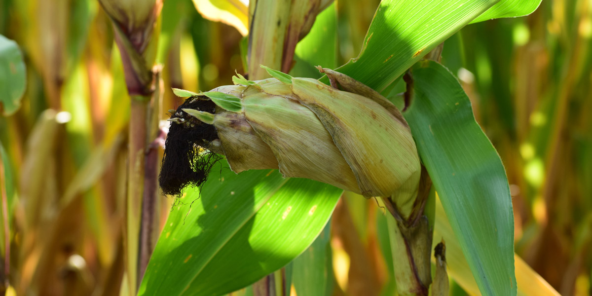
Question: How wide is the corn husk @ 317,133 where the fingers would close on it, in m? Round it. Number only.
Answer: 0.09

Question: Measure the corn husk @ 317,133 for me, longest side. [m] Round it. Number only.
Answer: 0.20

